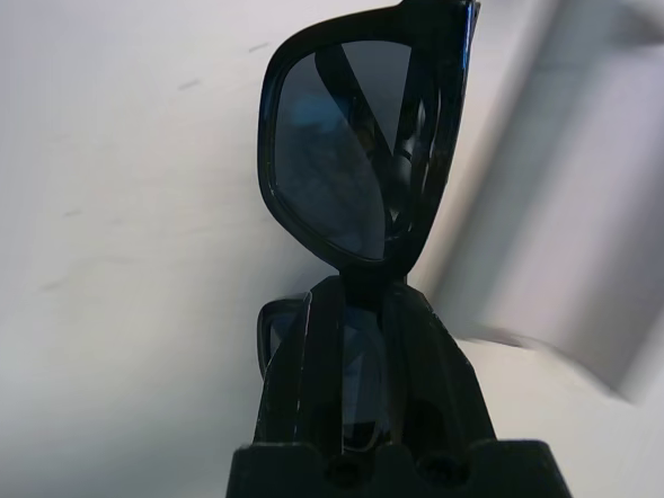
**Question:** How far away does the black sunglasses at pixel x=355, y=156 sit from the point where this was shot (centimeters)?
**Answer:** 11.1 cm

**Question:** For this image, is the camera closer to the point at x=251, y=363 or not, when compared with the point at x=279, y=429?
**Answer:** no

**Question:** Which lies at a shorter distance from the camera: the point at x=431, y=60 or the point at x=609, y=211?
**Answer:** the point at x=431, y=60

**Question:** distance camera the point at x=496, y=30
Report lengths in centimeters.
**Answer:** 18.3 cm

**Question:** How far does the camera sit from the point at x=435, y=139 (centimeters)?
**Answer:** 10.3 cm

**Question:** Estimate depth: the point at x=368, y=260. Report lengths in centimeters.
**Answer:** 11.8 cm

**Question:** From the point at x=251, y=363, how far is the black sunglasses at pixel x=355, y=156 (centimeters)?
**Answer:** 13.0 cm

**Question:** How far is the point at x=279, y=429 away from the point at x=368, y=260 (centimeters)?
**Answer:** 5.5 cm

